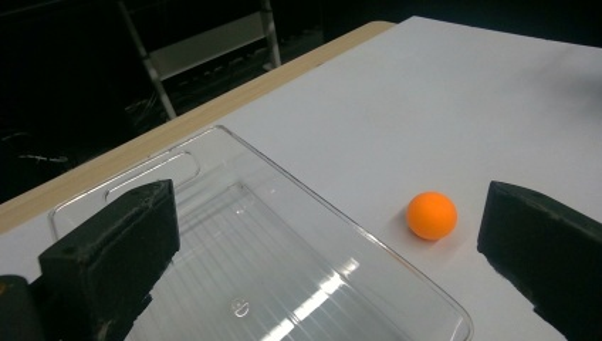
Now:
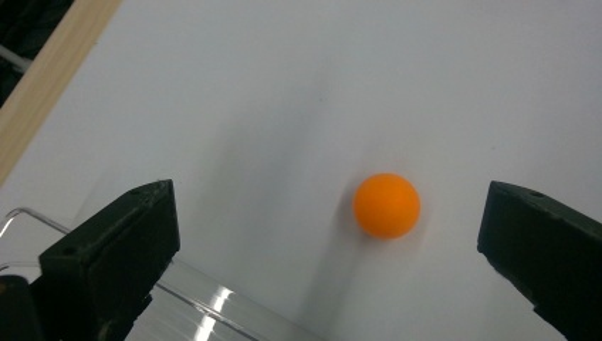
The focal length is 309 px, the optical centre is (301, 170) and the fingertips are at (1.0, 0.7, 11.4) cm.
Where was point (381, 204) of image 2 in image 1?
[427, 209]
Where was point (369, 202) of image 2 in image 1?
[417, 209]
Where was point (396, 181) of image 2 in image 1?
[440, 197]
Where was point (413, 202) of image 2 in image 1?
[452, 214]
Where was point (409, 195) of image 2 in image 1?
[449, 208]
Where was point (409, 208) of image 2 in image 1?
[448, 217]
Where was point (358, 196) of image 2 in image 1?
[410, 205]
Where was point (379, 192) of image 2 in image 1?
[425, 203]
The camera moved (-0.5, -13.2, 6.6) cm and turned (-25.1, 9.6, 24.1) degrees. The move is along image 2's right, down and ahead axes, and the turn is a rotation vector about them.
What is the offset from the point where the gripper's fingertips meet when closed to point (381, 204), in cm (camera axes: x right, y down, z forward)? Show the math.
Match in image 1: (427, 209)
Lens distortion: small
Corrected for the turn = (427, 209) rotated by (25.1, -9.6, -24.1) degrees = (354, 29)
Disparity in y = 29 − 204 = -175 px
Pixels from centre = 29 − 170 = -141 px
Depth = (focal length × move down − pixels from centre × move ahead) / disparity = (309 × (-13.2) − (-141) × 6.6) / (-175) = (-4078.8 − (-930.6)) / (-175) = -3148.2 / (-175) = 18.0 cm
Right of the camera = (x − centre x) × depth / focal length = (381 − 301) × 18.0 / 309 = 4.7 cm
Down from the camera = (y − centre y) × depth / focal length = (204 − 170) × 18.0 / 309 = 2.0 cm
From the fingertips = (right, down, depth) − fingertips = (4.7, 2.0, 18.0) − (1.0, 0.7, 11.4) = (3.7, 1.3, 6.6) cm
Would closing now pinch that exact spot? no
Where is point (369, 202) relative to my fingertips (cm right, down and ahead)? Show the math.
Match in image 1: (417, 209)
Lens distortion: small
Corrected for the turn = (417, 209) rotated by (25.1, -9.6, -24.1) degrees = (345, 33)
Disparity in y = 33 − 202 = -169 px
Pixels from centre = 33 − 170 = -137 px
Depth = (focal length × move down − pixels from centre × move ahead) / disparity = (309 × (-13.2) − (-137) × 6.6) / (-169) = (-4078.8 − (-904.2)) / (-169) = -3174.6 / (-169) = 18.8 cm
Right of the camera = (x − centre x) × depth / focal length = (369 − 301) × 18.8 / 309 = 4.1 cm
Down from the camera = (y − centre y) × depth / focal length = (202 − 170) × 18.8 / 309 = 1.9 cm
From the fingertips = (right, down, depth) − fingertips = (4.1, 1.9, 18.8) − (1.0, 0.7, 11.4) = (3.1, 1.2, 7.4) cm
Would closing now pinch that exact spot? no
